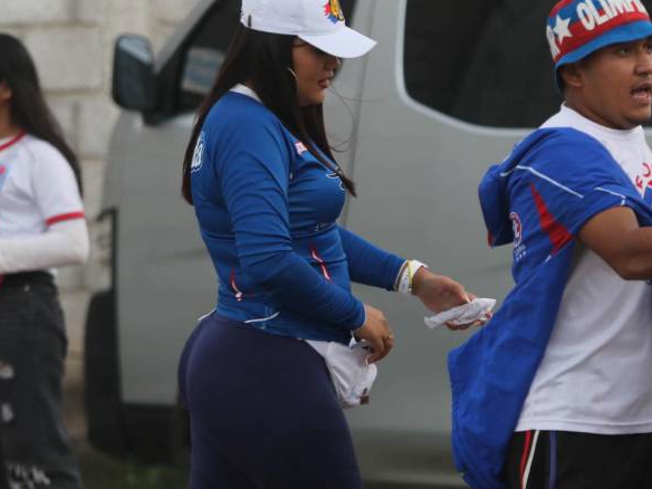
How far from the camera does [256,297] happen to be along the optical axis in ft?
22.5

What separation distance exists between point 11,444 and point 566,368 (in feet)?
13.0

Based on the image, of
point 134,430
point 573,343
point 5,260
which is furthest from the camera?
point 134,430

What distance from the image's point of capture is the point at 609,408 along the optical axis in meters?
6.54

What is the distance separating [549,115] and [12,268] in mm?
1884

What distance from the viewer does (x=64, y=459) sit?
1044 centimetres

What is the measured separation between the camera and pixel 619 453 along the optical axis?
21.6 feet

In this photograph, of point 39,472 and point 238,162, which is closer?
point 238,162

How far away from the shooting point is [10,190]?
34.0 feet

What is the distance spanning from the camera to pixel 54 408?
34.0 ft

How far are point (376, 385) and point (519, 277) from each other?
5.22 m

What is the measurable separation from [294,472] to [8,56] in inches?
156

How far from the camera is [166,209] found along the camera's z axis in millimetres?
12817

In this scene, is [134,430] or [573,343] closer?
[573,343]

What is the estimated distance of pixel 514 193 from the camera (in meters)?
6.66

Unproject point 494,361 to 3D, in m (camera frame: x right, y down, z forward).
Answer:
(0.31, 0.21, 6.69)

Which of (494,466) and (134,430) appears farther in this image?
(134,430)

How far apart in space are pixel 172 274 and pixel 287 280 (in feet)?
20.5

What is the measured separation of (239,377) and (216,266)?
12.3 inches

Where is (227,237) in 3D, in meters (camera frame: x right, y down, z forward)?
(-0.19, -0.01, 6.89)

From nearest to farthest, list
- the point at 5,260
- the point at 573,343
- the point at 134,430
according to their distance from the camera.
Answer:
1. the point at 573,343
2. the point at 5,260
3. the point at 134,430

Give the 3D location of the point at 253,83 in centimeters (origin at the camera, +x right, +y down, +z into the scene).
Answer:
(-14, -30, 688)

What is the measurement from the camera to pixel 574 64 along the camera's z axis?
265 inches
